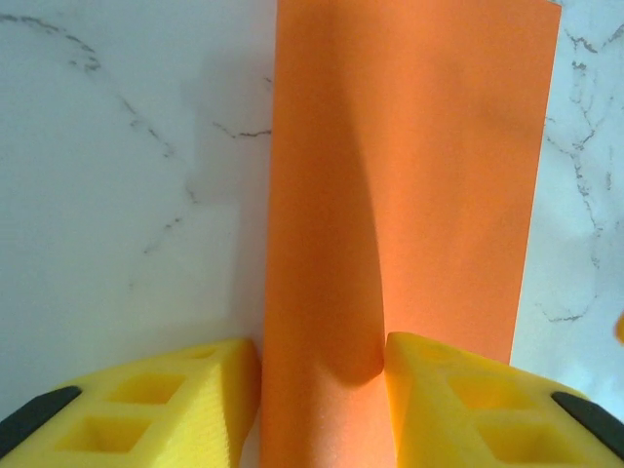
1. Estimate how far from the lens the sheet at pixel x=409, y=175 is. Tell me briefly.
The sheet at pixel x=409, y=175 sits 9.3 cm from the camera.
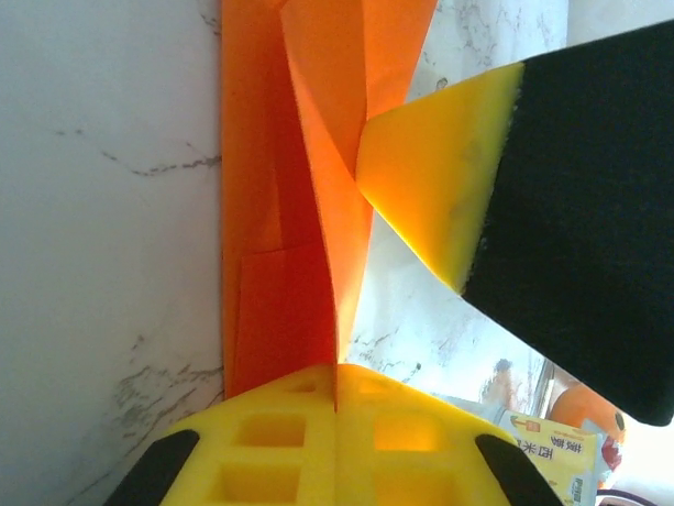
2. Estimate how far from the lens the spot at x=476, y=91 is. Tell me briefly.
The spot at x=476, y=91 sits 6.4 cm from the camera.
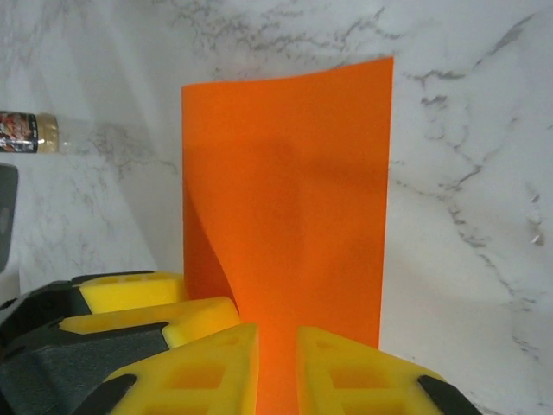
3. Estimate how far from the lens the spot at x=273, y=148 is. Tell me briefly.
The spot at x=273, y=148 sits 13.6 cm from the camera.
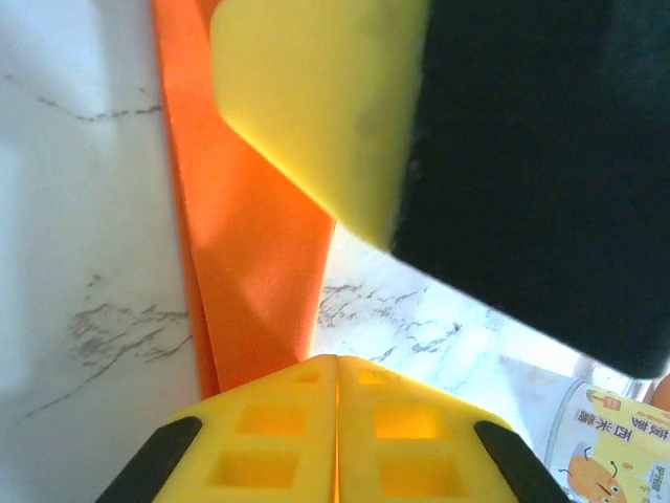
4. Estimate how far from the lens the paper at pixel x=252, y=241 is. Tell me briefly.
The paper at pixel x=252, y=241 sits 8.3 cm from the camera.
